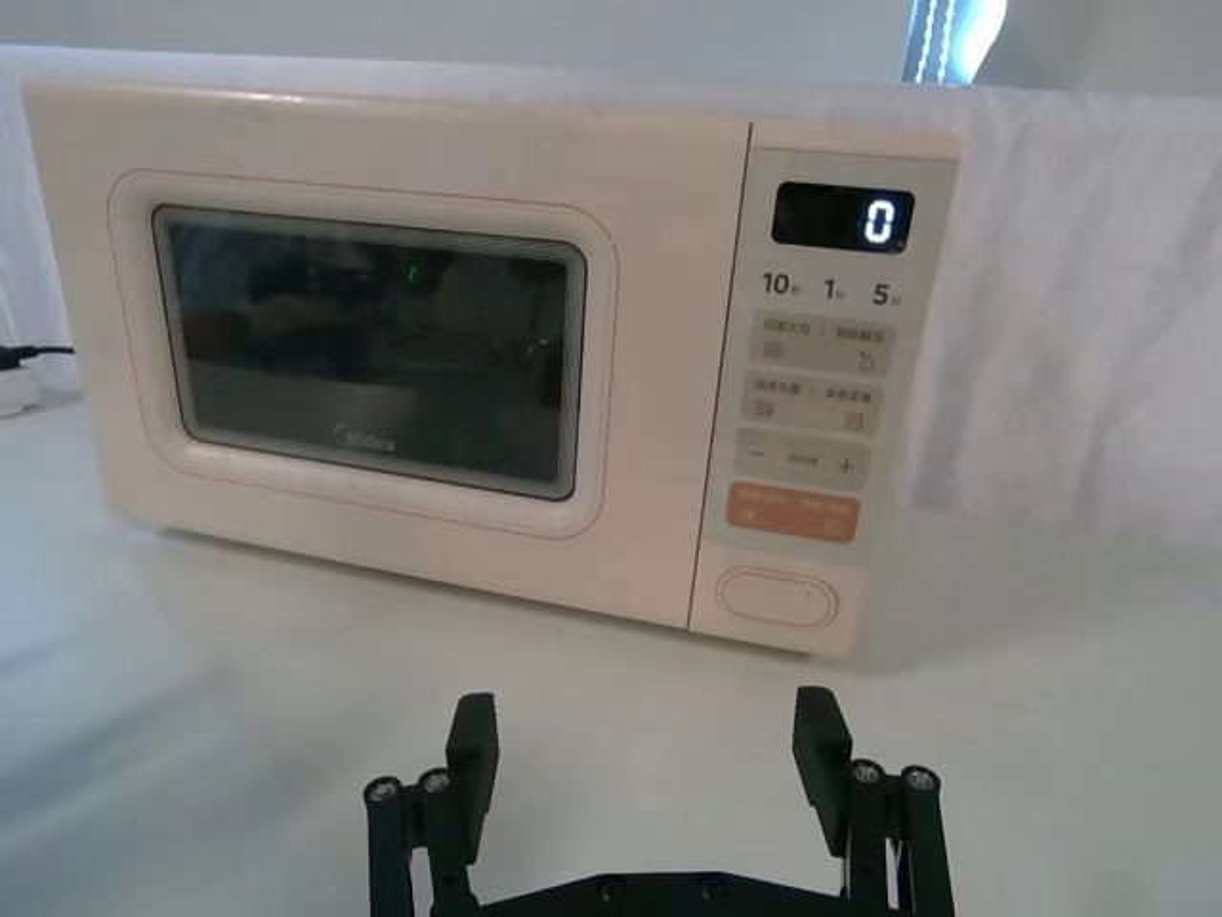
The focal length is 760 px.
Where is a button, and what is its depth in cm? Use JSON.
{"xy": [770, 597], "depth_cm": 36.5}
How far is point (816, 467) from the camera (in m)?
0.336
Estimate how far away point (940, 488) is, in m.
0.671
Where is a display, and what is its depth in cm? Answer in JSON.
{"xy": [816, 214], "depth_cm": 29.8}
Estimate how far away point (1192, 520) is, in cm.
62.0
